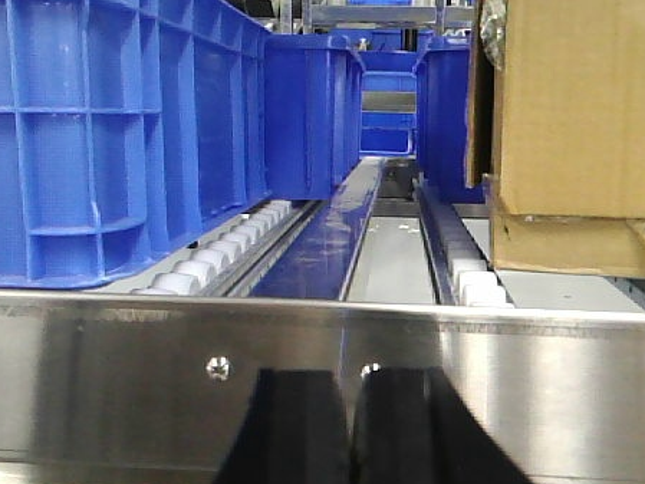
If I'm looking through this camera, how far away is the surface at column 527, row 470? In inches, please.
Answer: About 10.3 in.
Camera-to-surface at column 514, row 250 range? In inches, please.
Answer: About 16.5 in.
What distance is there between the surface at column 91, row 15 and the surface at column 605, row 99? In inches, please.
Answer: About 10.5 in.
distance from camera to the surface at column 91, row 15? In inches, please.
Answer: About 12.5 in.
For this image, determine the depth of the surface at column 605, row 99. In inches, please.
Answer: About 15.2 in.
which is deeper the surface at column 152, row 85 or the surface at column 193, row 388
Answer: The surface at column 152, row 85.
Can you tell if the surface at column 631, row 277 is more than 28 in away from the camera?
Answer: No.
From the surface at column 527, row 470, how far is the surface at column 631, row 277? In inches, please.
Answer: About 8.1 in.
